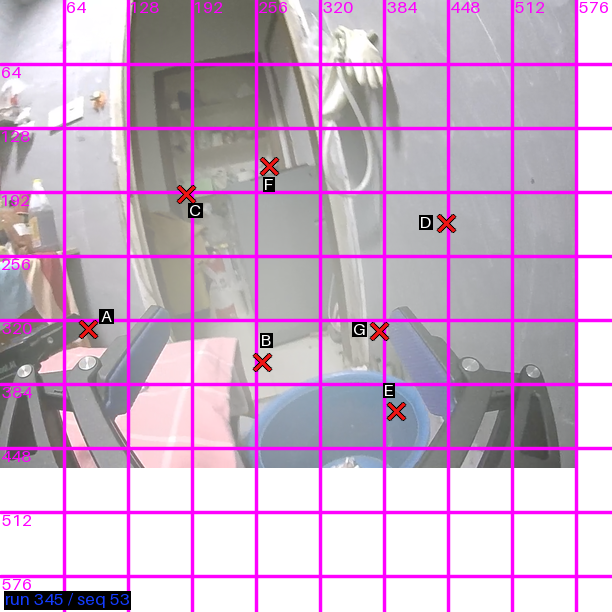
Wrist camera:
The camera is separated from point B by one hundred eighteen centimetres.
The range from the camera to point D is fifty-six centimetres.
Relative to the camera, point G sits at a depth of ninety-six centimetres.
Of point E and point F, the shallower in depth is point E.
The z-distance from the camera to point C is one hundred eighty-four centimetres.
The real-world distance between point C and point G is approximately one hundred fifty-nine centimetres.
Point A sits seventy-two centimetres from the camera.
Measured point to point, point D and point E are forty-four centimetres apart.
